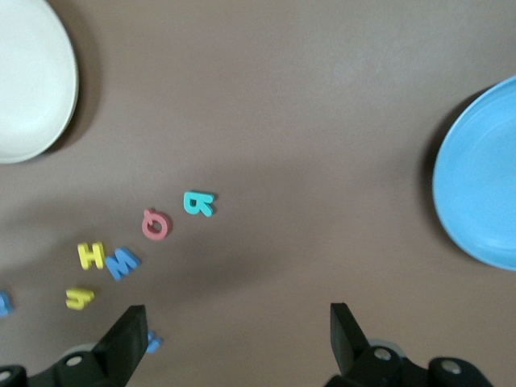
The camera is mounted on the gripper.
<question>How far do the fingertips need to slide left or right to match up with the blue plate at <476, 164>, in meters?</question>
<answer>Right by 0.234 m</answer>
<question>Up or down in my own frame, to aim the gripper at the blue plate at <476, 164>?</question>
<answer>Up</answer>
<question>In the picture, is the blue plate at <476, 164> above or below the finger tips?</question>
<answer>Above</answer>
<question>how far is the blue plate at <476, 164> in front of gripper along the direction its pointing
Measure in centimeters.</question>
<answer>About 16.1 cm</answer>
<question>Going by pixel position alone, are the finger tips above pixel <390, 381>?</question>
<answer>Yes</answer>
